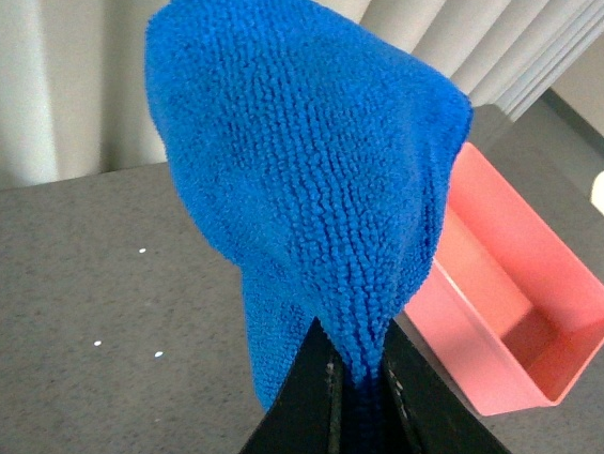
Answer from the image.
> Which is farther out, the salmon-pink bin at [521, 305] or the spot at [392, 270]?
the salmon-pink bin at [521, 305]
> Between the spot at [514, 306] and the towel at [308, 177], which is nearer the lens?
the towel at [308, 177]
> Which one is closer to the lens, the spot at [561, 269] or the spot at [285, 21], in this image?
the spot at [285, 21]
